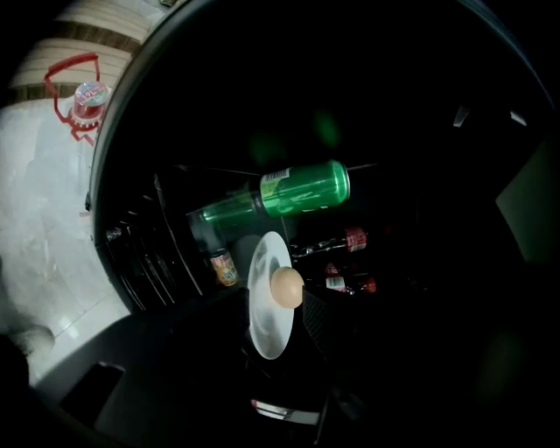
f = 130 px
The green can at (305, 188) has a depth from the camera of 15.1 cm.
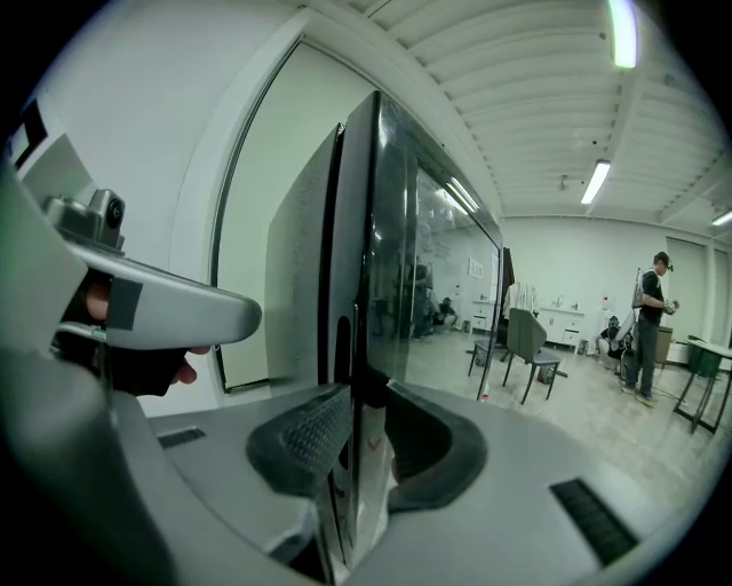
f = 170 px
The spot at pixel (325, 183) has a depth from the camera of 11.4 cm.
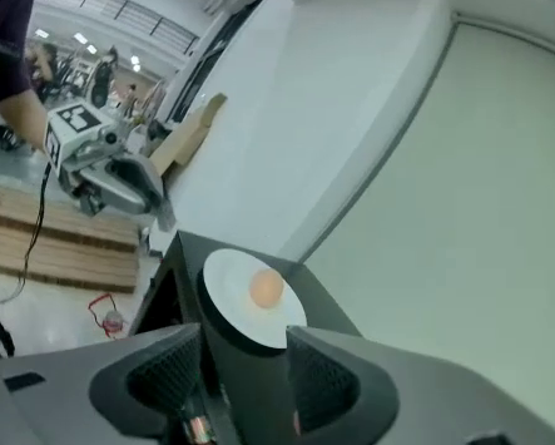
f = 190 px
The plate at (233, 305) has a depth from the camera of 19.5 cm.
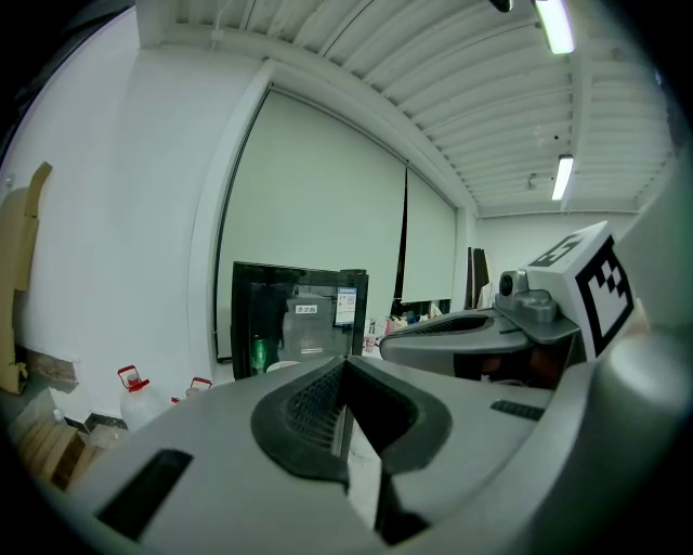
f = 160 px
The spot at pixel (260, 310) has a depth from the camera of 36.9 cm.
